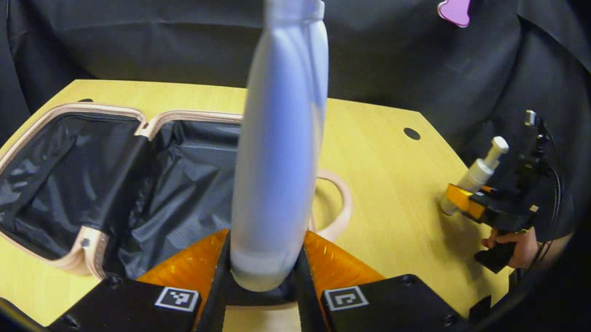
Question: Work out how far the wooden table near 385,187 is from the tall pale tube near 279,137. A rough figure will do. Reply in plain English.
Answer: About 14 in apart.

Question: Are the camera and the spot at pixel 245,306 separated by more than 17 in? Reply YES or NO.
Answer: NO

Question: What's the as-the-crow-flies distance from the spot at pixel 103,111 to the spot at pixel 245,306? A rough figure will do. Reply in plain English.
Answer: 15 in

